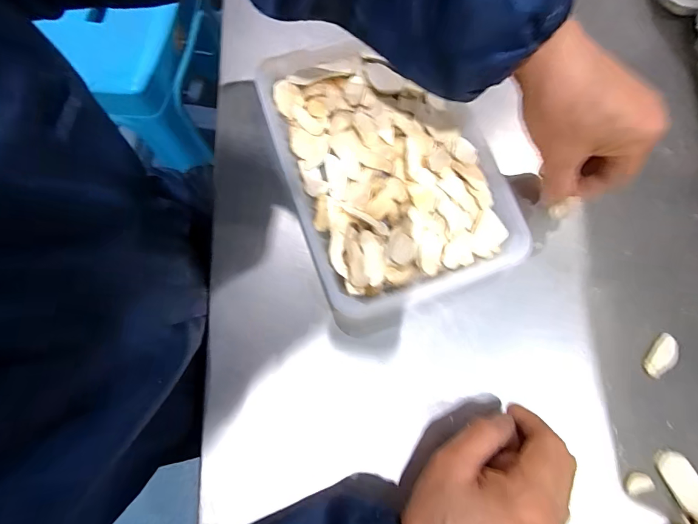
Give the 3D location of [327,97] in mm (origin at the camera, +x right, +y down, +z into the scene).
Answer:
(-19, -145, 314)

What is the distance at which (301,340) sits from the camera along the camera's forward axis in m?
0.312

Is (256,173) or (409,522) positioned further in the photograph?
(256,173)

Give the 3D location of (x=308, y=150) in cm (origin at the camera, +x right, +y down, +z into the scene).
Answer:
(-3.4, -9.4, 30.1)

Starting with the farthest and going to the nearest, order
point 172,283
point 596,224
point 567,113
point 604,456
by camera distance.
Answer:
point 596,224 > point 604,456 > point 172,283 > point 567,113

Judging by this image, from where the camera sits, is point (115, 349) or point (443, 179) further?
point (443, 179)

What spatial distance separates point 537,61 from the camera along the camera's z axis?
195 millimetres

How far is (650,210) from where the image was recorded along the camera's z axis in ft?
1.037

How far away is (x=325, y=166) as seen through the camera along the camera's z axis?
29.9cm

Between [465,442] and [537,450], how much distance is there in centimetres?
4.0

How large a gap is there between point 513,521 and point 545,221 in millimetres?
223

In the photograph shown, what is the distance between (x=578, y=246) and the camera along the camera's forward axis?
0.304 metres

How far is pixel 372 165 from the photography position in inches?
11.68

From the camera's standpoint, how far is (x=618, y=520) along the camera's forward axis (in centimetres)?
25.6

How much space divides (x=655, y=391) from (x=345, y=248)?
0.859 feet

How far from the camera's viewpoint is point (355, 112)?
0.310m

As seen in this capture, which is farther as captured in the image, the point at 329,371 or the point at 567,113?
the point at 329,371

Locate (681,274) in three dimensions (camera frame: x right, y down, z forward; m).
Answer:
(0.281, 0.010, 0.300)

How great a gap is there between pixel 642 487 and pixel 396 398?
0.604 ft

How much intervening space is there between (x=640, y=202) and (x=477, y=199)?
15.6 cm

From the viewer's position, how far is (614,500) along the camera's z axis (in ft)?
0.840

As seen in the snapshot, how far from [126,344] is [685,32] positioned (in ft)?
1.810

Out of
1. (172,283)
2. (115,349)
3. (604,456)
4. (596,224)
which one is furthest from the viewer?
(596,224)
